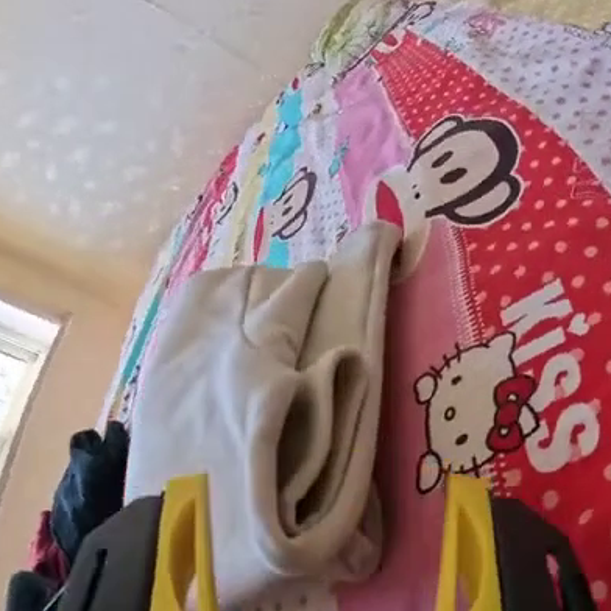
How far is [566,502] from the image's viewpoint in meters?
0.15

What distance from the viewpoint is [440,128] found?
465 millimetres

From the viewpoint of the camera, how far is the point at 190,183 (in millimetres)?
1781

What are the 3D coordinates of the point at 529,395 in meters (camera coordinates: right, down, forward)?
(0.108, 0.036, 0.194)

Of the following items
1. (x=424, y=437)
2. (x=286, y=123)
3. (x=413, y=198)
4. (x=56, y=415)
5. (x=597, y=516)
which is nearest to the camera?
(x=597, y=516)

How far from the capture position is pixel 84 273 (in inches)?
82.64

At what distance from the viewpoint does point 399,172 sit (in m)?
0.48

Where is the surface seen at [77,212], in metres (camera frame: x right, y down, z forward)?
(-0.995, -0.480, 1.890)

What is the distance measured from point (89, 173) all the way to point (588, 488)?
6.589ft

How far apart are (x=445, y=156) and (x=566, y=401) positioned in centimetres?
30.6

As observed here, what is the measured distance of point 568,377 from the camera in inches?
7.24

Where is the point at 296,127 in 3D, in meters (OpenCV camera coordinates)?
(-0.022, -0.439, 1.081)

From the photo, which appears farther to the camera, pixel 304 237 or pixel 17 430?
pixel 17 430

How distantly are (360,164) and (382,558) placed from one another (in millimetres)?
510

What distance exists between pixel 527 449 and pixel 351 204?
16.63 inches

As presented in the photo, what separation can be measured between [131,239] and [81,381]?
0.67 meters

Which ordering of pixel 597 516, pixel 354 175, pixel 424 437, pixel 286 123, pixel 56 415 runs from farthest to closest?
pixel 56 415
pixel 286 123
pixel 354 175
pixel 424 437
pixel 597 516

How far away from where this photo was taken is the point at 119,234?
196.4 centimetres

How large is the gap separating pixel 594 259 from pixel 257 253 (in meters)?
0.57

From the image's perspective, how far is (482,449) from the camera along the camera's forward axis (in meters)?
0.19

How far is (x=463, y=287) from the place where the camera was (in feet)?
0.94

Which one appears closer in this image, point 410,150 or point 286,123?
point 410,150

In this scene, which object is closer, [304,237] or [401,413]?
[401,413]
